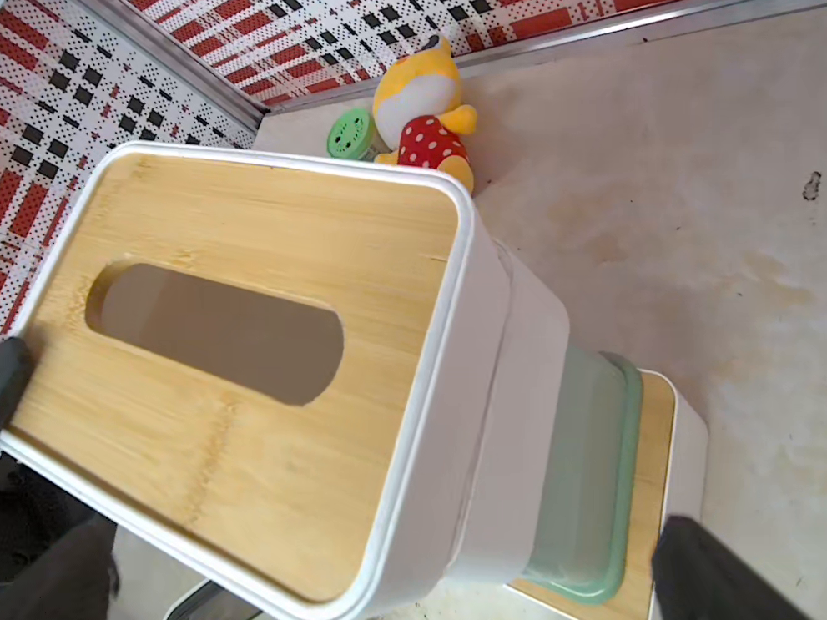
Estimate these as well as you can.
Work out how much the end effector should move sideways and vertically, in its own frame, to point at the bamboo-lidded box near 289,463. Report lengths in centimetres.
You'd move 2.5 centimetres to the left and 4.0 centimetres down.
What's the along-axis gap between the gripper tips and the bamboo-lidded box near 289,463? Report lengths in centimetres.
The bamboo-lidded box near 289,463 is 5.8 centimetres ahead.
